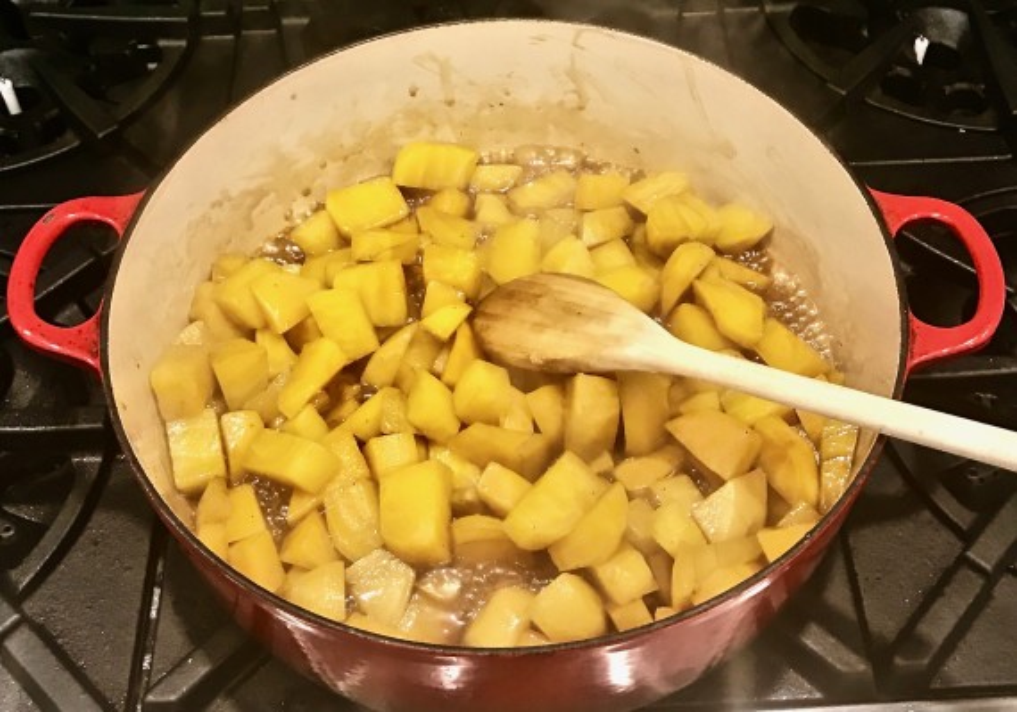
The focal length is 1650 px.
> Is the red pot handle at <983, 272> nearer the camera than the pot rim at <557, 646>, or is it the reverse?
The nearer one is the pot rim.
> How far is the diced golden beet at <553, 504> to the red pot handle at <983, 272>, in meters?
Somewhere around 0.190 meters.
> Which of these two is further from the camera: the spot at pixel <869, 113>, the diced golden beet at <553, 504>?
The spot at pixel <869, 113> sits farther back.
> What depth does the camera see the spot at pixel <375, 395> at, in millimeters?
Close to 709 millimeters.
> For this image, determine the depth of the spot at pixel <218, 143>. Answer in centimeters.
Approximately 73.3 centimeters.
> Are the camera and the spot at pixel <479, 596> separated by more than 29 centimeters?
Yes.
